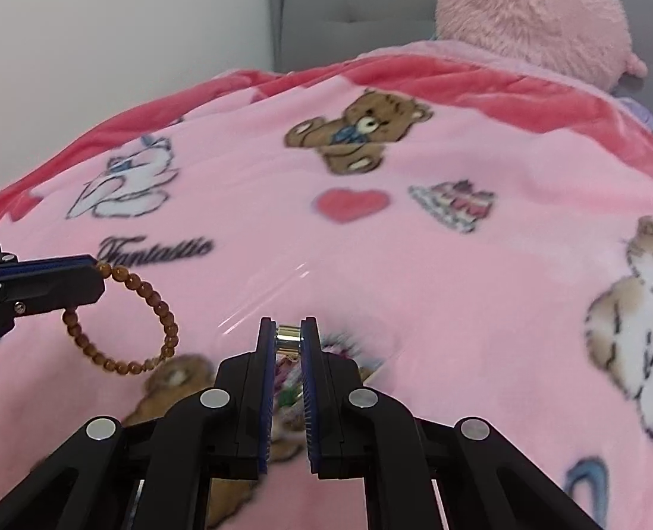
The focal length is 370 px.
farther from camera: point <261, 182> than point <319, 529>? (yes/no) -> Yes.
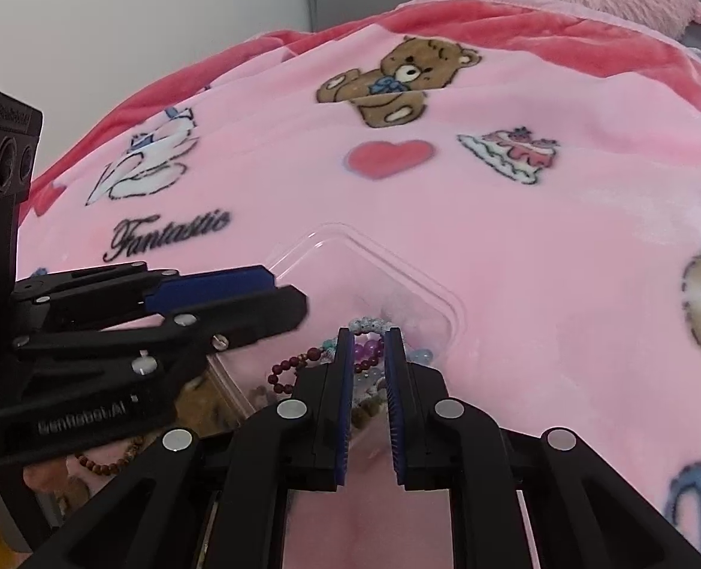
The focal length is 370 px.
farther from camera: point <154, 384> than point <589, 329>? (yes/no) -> No.
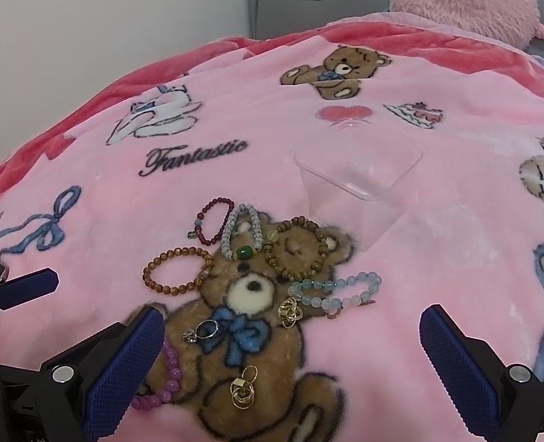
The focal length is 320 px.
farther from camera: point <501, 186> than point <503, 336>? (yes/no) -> Yes.
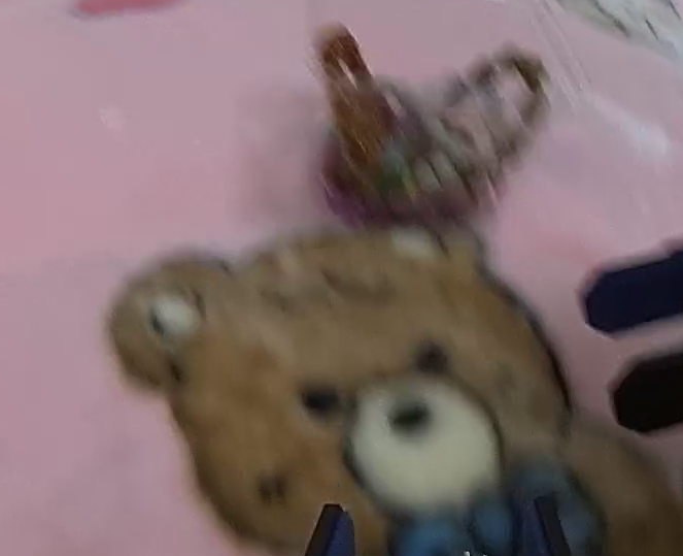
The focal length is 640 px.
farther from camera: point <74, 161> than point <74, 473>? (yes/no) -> Yes.
